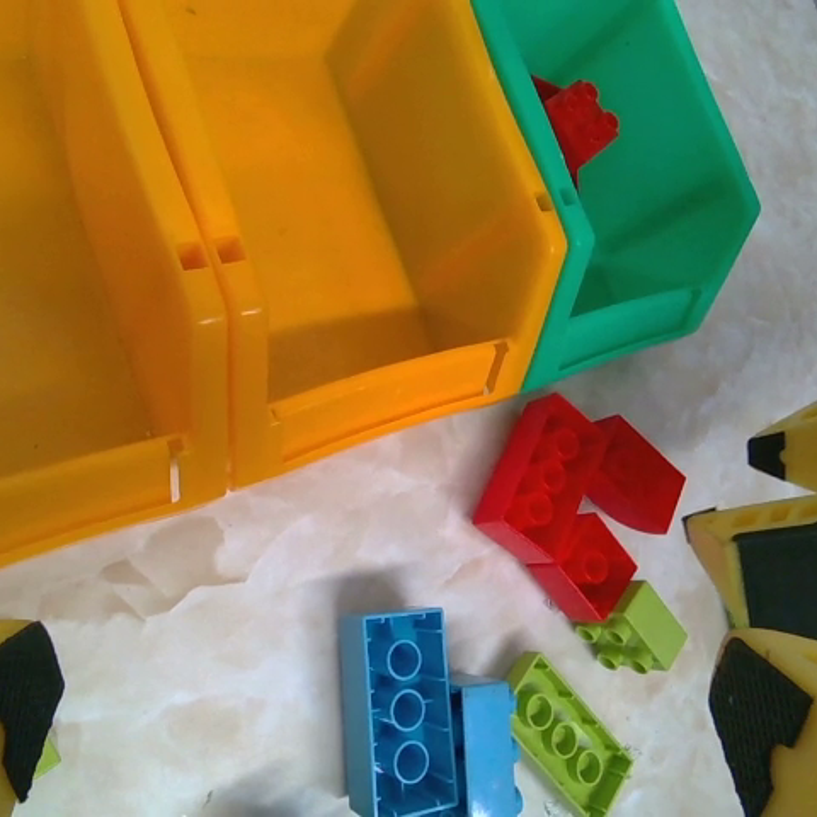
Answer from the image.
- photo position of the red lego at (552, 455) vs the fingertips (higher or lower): higher
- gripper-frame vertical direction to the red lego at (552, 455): down
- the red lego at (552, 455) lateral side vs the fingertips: right
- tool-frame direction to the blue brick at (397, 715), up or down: down
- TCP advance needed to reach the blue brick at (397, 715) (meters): 0.090
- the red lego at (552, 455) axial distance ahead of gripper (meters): 0.172
